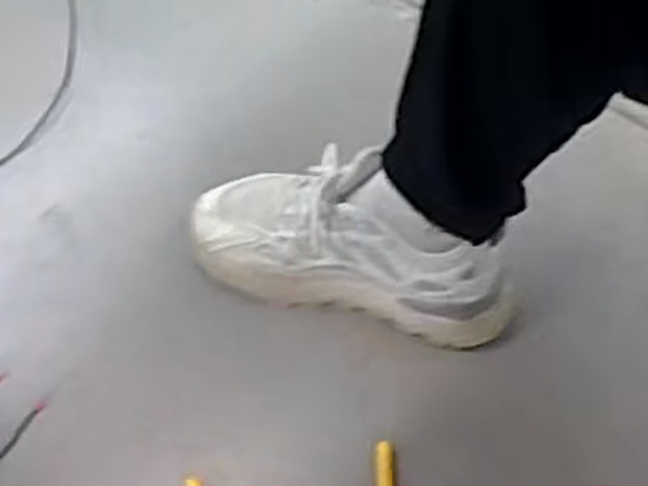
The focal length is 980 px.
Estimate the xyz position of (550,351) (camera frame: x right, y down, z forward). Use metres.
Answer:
(0.156, 0.074, 0.699)

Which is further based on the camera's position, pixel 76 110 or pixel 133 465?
pixel 76 110

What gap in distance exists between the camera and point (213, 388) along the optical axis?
719mm

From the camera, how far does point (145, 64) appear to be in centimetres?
89.2

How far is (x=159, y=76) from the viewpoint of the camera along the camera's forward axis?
887 millimetres

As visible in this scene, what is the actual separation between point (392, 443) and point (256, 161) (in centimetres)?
28.5

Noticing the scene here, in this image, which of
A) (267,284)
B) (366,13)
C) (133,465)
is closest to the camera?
(133,465)

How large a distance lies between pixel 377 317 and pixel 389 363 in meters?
0.05

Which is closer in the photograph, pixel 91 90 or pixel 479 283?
pixel 479 283

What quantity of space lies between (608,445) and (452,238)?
0.17 m

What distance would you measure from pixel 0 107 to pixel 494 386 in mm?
480

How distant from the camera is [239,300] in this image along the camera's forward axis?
0.77m

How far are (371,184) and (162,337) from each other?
198 millimetres

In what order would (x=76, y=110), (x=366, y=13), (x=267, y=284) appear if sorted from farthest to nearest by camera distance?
(x=366, y=13)
(x=76, y=110)
(x=267, y=284)

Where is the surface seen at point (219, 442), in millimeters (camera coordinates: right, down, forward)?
(-74, 139, 696)

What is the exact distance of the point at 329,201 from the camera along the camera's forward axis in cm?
69.6

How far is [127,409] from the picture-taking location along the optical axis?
2.302 feet

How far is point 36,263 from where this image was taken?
29.93 inches

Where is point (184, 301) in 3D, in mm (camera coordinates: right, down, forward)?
(-109, 45, 764)

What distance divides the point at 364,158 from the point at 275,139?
0.647ft

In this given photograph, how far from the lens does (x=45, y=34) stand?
2.906 feet

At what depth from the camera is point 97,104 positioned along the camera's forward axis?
85.6cm

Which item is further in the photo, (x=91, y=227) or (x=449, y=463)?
(x=91, y=227)
